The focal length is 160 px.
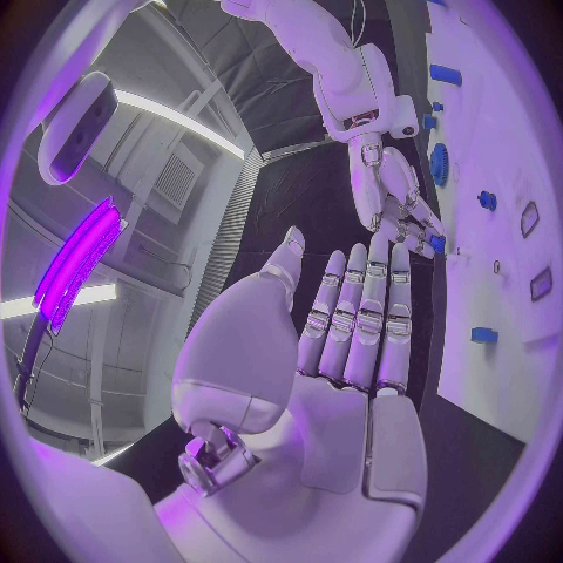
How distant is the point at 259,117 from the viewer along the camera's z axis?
1.011 metres

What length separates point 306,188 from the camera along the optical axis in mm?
991

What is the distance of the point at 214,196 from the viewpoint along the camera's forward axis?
1.851 meters

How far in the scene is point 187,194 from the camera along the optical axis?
1.728m

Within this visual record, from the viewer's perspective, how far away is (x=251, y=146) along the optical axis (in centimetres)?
176.2

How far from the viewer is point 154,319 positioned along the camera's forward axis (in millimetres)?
1618

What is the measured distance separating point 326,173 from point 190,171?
71.09 inches

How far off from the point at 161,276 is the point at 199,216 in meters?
0.796

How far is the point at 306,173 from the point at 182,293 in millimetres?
1645

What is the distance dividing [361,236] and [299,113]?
880 millimetres

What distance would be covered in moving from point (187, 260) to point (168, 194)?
0.723 m

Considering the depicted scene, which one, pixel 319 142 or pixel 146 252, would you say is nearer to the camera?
pixel 319 142

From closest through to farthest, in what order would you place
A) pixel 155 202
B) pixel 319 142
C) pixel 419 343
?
pixel 419 343 → pixel 319 142 → pixel 155 202

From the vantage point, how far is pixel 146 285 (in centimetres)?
144.1

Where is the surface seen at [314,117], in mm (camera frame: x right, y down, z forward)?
(227, -962, 899)

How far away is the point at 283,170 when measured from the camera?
1.180m

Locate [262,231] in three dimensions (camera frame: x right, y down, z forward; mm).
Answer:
(-156, -300, 1115)

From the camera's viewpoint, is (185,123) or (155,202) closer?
(185,123)

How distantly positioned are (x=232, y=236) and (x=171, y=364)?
4.329 feet

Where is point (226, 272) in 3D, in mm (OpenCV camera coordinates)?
(-479, -72, 1285)

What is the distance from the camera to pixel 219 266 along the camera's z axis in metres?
1.371

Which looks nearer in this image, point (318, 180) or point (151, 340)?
point (318, 180)

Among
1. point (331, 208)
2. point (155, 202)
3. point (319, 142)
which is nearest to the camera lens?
point (331, 208)
